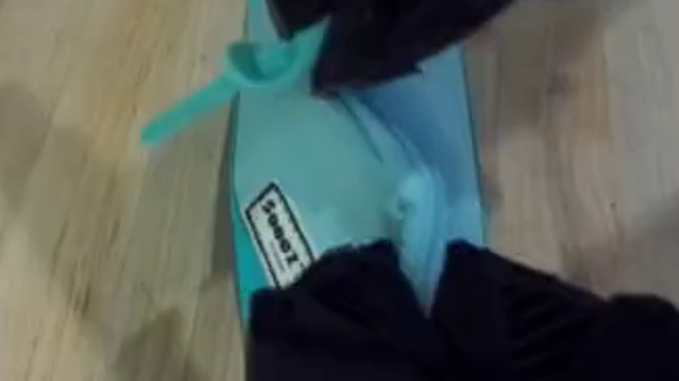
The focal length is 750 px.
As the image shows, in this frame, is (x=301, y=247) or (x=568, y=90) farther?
(x=568, y=90)

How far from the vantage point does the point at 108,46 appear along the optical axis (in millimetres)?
326

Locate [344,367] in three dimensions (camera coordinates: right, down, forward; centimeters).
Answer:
(0.1, 3.4, 14.4)

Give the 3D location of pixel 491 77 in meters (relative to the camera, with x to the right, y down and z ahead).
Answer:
(0.063, -0.048, 0.332)

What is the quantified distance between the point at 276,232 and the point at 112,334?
75mm

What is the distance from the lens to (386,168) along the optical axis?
0.666ft

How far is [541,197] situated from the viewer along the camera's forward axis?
302 millimetres

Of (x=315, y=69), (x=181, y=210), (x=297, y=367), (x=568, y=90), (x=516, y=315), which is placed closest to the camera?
(x=297, y=367)

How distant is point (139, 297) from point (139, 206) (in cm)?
3.8

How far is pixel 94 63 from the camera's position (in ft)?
1.051

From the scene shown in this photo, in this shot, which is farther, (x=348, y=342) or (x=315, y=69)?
(x=315, y=69)

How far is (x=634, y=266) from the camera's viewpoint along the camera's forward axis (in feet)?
0.951

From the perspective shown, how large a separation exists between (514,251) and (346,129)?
0.358 ft

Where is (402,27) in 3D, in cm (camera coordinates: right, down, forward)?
(1.2, -3.2, 15.4)

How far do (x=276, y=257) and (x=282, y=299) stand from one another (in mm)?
69

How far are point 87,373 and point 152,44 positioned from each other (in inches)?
5.93

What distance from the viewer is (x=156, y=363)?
25.3cm

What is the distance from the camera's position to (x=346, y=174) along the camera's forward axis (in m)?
0.207

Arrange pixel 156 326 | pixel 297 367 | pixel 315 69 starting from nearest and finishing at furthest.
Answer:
1. pixel 297 367
2. pixel 315 69
3. pixel 156 326

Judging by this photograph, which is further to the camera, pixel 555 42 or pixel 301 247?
pixel 555 42

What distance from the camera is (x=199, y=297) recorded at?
268 mm

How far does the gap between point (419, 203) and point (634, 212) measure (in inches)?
5.38

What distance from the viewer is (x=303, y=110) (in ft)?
0.732
